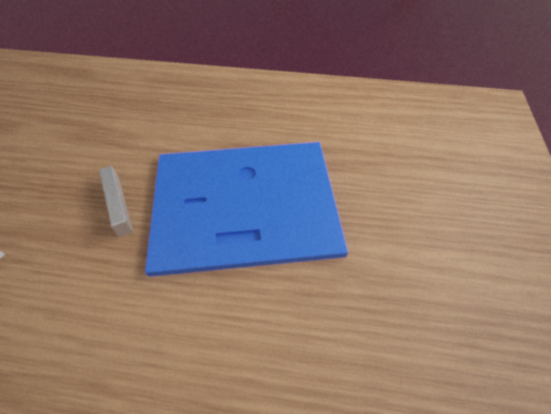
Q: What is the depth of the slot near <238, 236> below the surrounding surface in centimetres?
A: 0.5 cm
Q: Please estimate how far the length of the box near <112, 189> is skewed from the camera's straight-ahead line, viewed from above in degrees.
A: 25°
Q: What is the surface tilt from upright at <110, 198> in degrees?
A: 89°
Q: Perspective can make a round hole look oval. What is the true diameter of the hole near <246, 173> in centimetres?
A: 1.6 cm
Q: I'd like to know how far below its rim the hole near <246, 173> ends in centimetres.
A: 0.3 cm
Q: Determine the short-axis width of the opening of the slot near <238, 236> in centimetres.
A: 1.0 cm
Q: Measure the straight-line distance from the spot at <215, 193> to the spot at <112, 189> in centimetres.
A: 8.4 cm
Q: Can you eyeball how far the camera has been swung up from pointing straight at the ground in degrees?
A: 35°
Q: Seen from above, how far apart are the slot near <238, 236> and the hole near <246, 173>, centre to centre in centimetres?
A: 6.5 cm
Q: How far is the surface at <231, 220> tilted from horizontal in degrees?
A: 0°
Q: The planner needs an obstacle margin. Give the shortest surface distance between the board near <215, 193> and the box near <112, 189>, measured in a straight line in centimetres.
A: 1.6 cm
